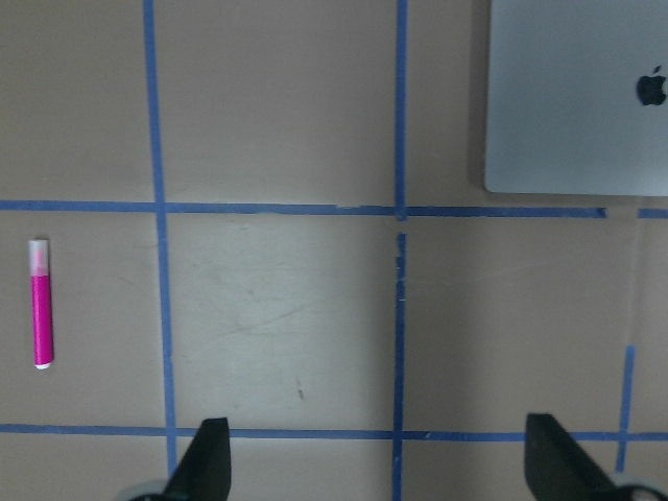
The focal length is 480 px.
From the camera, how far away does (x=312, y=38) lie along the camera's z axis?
1.513 ft

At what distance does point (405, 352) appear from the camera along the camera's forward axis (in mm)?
504

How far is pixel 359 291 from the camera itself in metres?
0.496

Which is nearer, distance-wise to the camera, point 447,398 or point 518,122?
point 518,122

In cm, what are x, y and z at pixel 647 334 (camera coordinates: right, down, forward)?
(32.3, 8.5, 50.2)

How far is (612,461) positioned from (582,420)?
0.198 ft

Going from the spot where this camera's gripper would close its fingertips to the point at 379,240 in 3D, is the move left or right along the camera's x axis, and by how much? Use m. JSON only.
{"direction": "right", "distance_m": 0.031}

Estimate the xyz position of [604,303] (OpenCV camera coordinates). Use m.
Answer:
(0.276, 0.052, 0.498)

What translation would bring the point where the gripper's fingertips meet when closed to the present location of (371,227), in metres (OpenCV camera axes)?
(0.022, -0.083, 0.326)

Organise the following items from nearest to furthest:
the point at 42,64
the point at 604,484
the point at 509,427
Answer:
the point at 604,484, the point at 42,64, the point at 509,427

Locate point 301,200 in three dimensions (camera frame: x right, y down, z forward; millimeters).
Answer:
(-36, -51, 483)

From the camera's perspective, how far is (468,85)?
0.467m

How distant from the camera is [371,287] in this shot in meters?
0.495

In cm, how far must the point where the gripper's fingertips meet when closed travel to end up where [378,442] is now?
38.8

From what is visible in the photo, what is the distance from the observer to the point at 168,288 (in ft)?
1.625

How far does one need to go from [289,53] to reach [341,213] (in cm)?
16.1

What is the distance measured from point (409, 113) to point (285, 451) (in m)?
0.374

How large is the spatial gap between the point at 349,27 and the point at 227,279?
0.896 feet

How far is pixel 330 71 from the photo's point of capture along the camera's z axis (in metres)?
0.465

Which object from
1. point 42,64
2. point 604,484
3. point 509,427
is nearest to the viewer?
point 604,484

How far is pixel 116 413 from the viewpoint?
0.514 metres

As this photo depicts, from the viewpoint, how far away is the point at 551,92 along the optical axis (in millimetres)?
461

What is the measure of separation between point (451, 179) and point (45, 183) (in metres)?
0.403

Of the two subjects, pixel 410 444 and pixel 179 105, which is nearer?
pixel 179 105

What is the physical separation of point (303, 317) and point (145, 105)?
10.25 inches

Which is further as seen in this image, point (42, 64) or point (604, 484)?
point (42, 64)

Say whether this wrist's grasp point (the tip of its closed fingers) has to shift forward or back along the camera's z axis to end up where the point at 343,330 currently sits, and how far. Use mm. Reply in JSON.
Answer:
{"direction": "forward", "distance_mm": 341}
